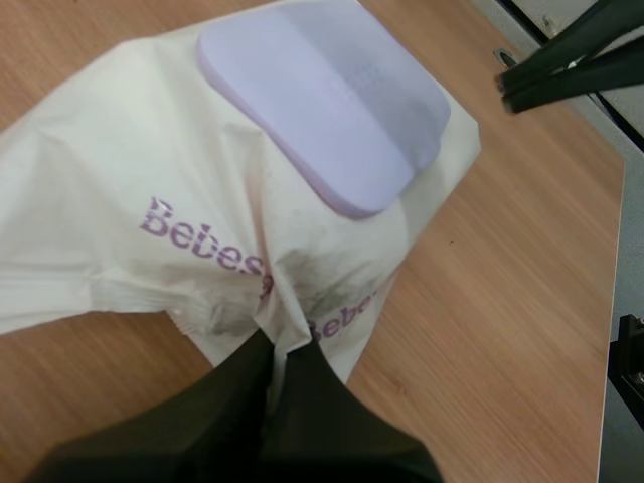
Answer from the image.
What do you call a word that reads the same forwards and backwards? A palindrome
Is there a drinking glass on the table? No, there isn't one.
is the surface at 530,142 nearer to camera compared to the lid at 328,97 No.
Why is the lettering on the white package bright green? The lettering on the white package is actually purple, not green.
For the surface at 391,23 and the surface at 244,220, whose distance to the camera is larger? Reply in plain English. The surface at 391,23 lies farther out.
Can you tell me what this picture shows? A white soft package with a lavender plastic lid and purple lettering lies on a wood-patterned surface, with dark gripper parts at the edges of the view.
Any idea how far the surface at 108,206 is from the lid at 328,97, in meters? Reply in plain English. approx 0.072 m
